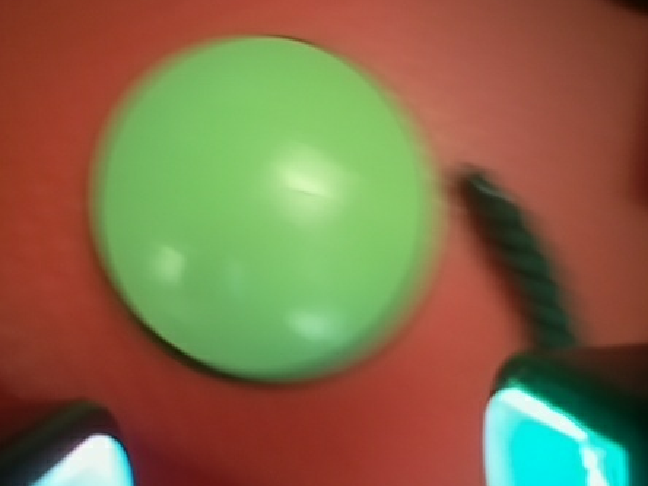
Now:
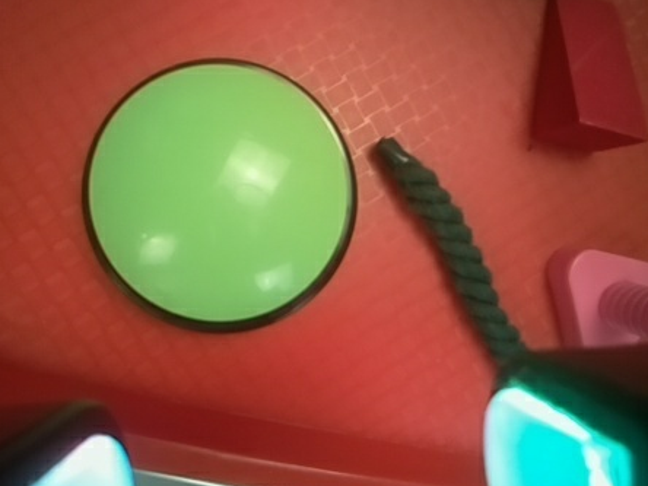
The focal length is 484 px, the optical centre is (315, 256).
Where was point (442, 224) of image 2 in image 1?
[526, 277]
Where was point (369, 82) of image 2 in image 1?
[455, 94]
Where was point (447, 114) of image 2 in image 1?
[539, 144]
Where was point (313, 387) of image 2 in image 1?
[341, 457]
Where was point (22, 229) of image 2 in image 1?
[16, 221]
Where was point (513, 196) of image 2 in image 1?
[606, 251]
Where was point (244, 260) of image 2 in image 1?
[282, 292]
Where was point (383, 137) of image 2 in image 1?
[463, 162]
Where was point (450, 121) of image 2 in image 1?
[541, 153]
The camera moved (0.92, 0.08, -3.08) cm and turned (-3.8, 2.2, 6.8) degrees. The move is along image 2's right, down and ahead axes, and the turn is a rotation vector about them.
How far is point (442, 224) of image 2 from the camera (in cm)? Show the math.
In image 1: (526, 277)
Lens distortion: small
Without the rotation = (526, 277) rotated by (3.8, -2.2, -6.8) degrees = (504, 221)
Parallax in x = 504 - 442 = 62 px
Pixels from centre = 504 - 315 = 189 px
Depth = (focal length * move right - pixels from centre * move ahead) / parallax = (484 * 0.92 - 189 * (-3.08)) / 62 = (445.28 - (-582.12)) / 62 = 1027.4 / 62 = 16.6 cm
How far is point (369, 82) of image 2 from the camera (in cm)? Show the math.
In image 1: (455, 94)
Lens distortion: small
Without the rotation = (455, 94) rotated by (3.8, -2.2, -6.8) degrees = (416, 45)
Parallax in x = 416 - 369 = 47 px
Pixels from centre = 416 - 315 = 101 px
Depth = (focal length * move right - pixels from centre * move ahead) / parallax = (484 * 0.92 - 101 * (-3.08)) / 47 = (445.28 - (-311.08)) / 47 = 756.36 / 47 = 16.1 cm
